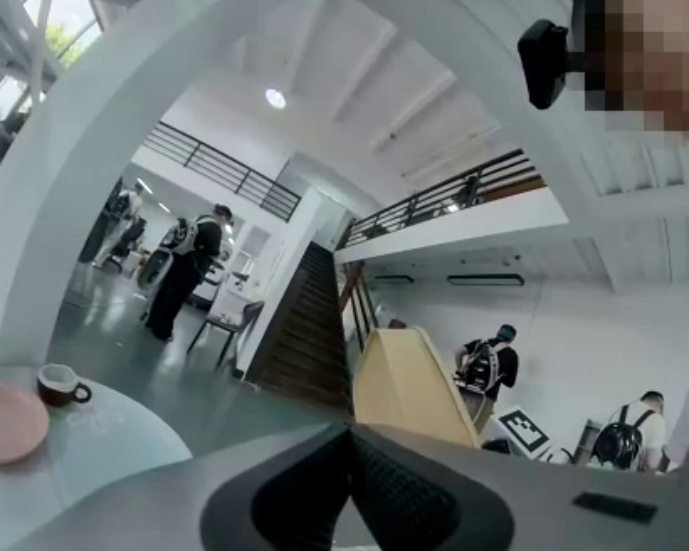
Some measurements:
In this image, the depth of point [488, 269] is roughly 319.9 centimeters.
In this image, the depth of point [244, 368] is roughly 234.9 centimeters.
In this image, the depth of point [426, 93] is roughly 449.1 centimeters.
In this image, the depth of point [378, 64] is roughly 434.3 centimeters.
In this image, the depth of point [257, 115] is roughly 548.5 centimeters.
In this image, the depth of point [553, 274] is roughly 259.7 centimeters.
